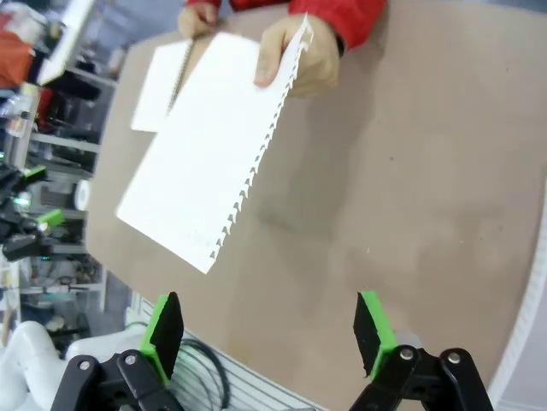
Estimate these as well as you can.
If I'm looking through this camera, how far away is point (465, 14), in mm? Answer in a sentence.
The camera sees point (465, 14) at a depth of 299 mm.
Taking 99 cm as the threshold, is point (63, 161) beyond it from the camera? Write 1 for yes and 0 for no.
1
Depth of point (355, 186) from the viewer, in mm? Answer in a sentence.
The camera is separated from point (355, 186) by 375 mm.
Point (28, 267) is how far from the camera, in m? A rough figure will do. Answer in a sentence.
The camera sees point (28, 267) at a depth of 2.12 m.
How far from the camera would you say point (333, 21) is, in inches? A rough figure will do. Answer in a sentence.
In camera coordinates, point (333, 21) has a depth of 11 in.
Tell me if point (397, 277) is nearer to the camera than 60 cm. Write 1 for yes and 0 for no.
1
